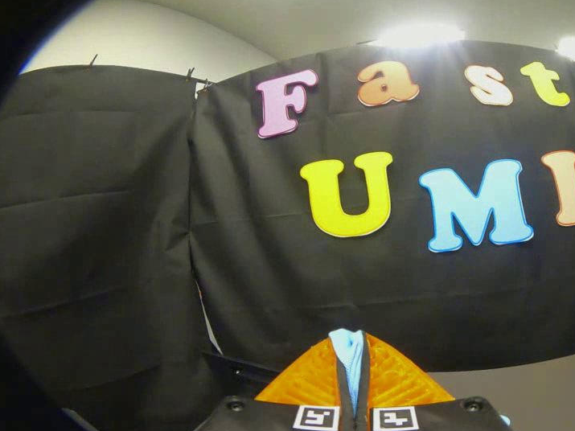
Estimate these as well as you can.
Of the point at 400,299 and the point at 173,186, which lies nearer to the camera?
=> the point at 400,299
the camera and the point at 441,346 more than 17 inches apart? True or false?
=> true
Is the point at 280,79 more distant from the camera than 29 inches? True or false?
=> true
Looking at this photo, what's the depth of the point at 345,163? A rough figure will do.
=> 35 inches
